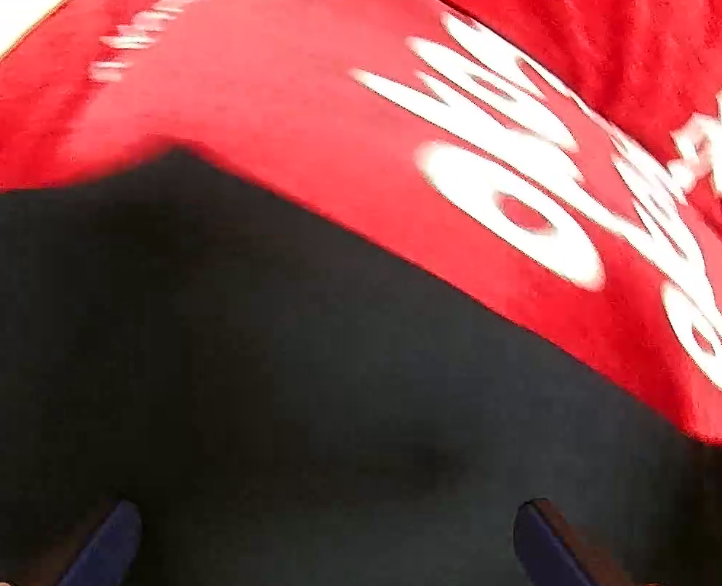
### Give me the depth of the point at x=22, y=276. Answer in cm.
11.1 centimetres

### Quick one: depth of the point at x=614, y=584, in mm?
65 millimetres

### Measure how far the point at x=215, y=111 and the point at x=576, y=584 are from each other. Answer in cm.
22.2 centimetres

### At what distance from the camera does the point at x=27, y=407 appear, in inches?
3.9 inches

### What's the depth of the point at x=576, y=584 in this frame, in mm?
70 millimetres

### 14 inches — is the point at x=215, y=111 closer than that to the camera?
yes

